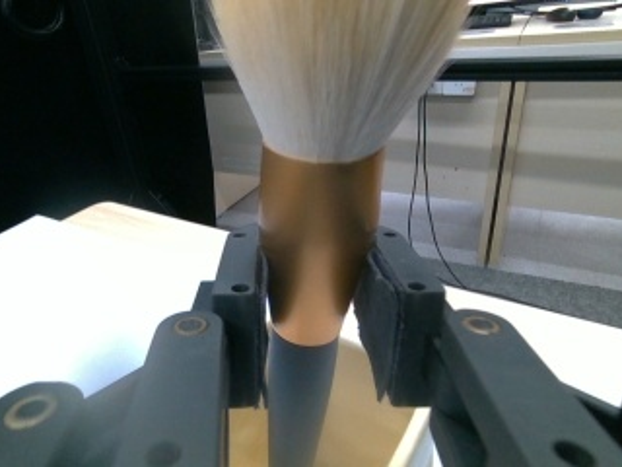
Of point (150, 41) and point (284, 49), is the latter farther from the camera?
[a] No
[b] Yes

[a]

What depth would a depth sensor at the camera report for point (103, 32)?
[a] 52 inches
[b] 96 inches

[a]

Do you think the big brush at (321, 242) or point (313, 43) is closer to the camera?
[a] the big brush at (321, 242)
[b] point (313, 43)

[b]

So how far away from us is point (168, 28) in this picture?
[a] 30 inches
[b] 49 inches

[b]

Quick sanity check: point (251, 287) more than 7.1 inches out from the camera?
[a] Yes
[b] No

[b]

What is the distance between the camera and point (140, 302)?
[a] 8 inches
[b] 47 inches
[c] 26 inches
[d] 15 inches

[d]

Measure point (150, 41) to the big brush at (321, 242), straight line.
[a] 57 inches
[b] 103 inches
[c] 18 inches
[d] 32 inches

[a]

